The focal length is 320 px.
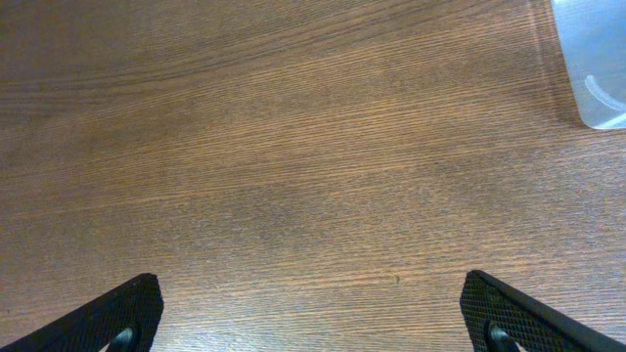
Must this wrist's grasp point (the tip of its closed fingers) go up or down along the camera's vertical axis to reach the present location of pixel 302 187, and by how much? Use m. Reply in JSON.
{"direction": "up", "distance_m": 0.027}

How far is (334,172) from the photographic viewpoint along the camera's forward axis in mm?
218

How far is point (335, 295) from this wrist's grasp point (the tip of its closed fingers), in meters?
0.111

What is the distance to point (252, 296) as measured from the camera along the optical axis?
0.213m

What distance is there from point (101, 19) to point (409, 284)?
1.284ft

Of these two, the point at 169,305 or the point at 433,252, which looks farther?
the point at 169,305

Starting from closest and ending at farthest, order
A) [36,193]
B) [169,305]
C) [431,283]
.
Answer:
[431,283]
[169,305]
[36,193]

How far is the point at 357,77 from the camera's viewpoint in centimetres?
23.0

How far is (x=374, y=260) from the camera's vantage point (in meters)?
0.197

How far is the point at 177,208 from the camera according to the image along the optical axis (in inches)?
9.70

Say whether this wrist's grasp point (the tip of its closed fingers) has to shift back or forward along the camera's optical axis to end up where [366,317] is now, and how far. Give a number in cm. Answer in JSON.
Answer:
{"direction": "forward", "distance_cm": 9.5}

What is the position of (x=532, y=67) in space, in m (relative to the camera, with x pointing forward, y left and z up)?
(0.197, -0.137, 0.069)

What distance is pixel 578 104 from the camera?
0.185 m

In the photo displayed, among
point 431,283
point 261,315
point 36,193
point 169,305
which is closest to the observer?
point 431,283

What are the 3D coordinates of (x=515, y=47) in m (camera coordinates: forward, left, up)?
(0.203, -0.130, 0.084)

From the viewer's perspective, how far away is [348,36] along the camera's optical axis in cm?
24.1

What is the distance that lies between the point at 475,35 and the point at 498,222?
0.126 m

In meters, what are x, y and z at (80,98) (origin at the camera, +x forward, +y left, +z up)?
(0.310, 0.231, 0.078)

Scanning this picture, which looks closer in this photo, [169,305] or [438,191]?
[438,191]

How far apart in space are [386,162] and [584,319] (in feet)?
0.431

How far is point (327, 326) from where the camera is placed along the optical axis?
0.195 meters

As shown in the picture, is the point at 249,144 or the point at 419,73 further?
the point at 249,144

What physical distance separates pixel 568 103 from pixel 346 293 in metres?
0.176

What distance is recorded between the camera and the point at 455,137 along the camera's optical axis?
20.1 cm

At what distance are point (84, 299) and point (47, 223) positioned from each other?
8.5 cm

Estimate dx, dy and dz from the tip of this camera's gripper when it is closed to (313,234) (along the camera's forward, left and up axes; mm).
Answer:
(116, 0, -4)

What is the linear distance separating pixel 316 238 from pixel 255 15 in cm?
19.7
